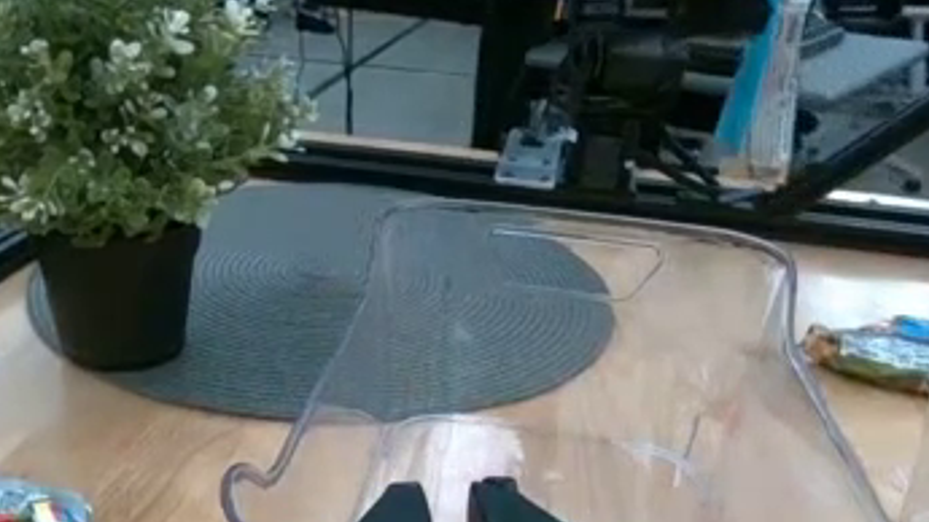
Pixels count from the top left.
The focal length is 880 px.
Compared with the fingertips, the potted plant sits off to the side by 12.2 cm to the left.
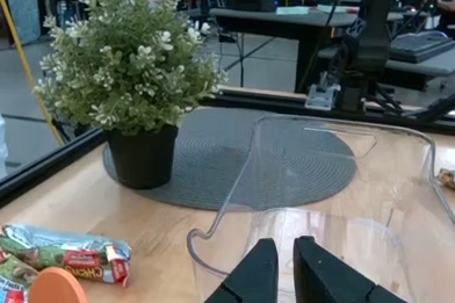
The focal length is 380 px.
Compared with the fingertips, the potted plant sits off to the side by 12.5 cm to the left.
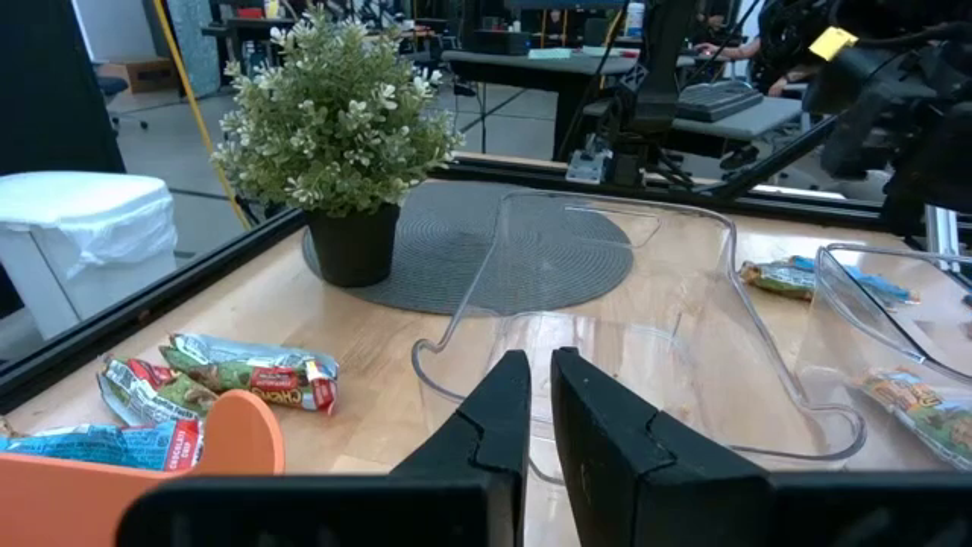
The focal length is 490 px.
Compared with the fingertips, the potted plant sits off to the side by 12.3 cm to the left.
